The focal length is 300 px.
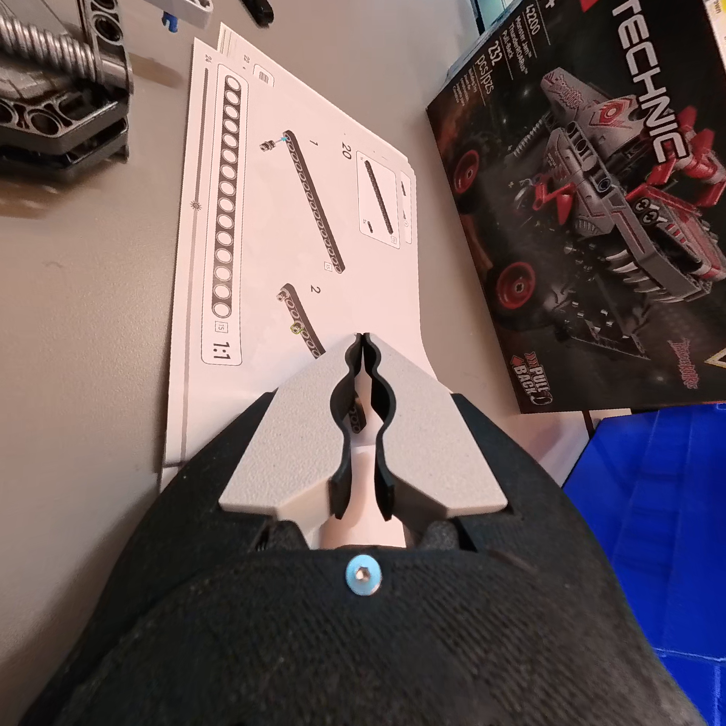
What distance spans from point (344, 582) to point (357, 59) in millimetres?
289

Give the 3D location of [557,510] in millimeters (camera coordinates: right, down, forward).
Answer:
(40, 31, 63)

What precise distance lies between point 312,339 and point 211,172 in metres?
0.082

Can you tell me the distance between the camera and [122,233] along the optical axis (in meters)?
0.107

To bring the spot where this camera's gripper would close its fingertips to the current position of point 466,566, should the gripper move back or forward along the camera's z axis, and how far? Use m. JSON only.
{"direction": "back", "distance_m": 0.102}

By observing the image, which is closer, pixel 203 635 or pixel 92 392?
pixel 203 635

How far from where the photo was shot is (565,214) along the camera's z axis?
19.5 cm

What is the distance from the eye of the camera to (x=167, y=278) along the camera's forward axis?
11.3 centimetres

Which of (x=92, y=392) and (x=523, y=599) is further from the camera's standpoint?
(x=92, y=392)

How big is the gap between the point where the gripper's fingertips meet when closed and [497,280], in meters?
0.144

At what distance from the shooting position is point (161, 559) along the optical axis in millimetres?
55

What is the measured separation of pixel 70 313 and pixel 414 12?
1.205 ft

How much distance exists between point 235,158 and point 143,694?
0.169 m

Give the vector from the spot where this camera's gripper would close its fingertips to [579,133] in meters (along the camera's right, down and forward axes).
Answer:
(0.129, -0.122, 0.029)

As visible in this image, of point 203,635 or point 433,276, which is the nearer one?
point 203,635

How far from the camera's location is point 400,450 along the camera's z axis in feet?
0.249

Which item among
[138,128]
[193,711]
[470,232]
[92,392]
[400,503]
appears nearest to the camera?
[193,711]

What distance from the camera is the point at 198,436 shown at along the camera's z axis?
108 mm

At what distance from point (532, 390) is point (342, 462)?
0.700 ft

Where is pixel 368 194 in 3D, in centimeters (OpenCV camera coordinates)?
(0.3, -10.3, 18.7)

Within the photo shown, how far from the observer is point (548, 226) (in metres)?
0.204

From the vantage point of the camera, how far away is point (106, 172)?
0.353ft

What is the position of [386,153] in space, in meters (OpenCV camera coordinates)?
(0.016, -0.142, 0.207)

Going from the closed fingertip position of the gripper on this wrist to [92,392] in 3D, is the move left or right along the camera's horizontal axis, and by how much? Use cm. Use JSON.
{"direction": "left", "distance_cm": 8.4}

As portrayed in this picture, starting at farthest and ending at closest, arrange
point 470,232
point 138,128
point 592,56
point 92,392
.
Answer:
point 470,232, point 592,56, point 138,128, point 92,392

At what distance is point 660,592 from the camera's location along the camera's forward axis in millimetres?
149

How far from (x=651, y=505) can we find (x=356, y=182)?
28.5cm
